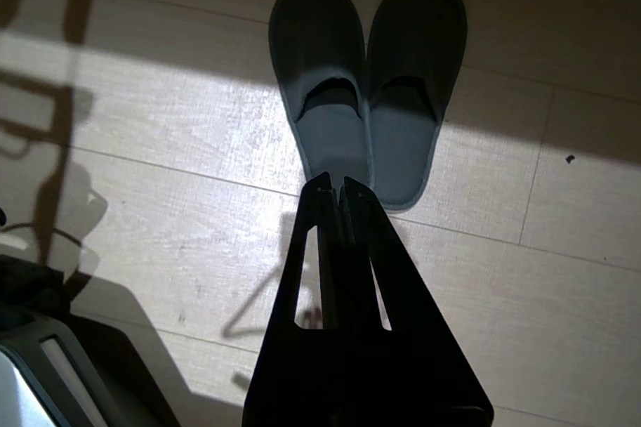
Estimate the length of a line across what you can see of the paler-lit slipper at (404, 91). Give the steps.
True span ~ 9.8 cm
Edge pixels: (367, 83), (448, 102)
Span in pixels = sqrt((448 - 367)**2 + (102 - 83)**2) = 83 px
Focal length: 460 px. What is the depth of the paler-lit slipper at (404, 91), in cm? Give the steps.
Depth = focal length * true span / span in pixels = 460 * 9.8 / 83 = 54.3 cm
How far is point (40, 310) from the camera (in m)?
0.485
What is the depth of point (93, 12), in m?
0.551
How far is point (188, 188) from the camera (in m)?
0.551
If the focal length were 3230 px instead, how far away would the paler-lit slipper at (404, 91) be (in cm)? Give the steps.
Depth = focal length * true span / span in pixels = 3230 * 9.8 / 83 = 381.4 cm
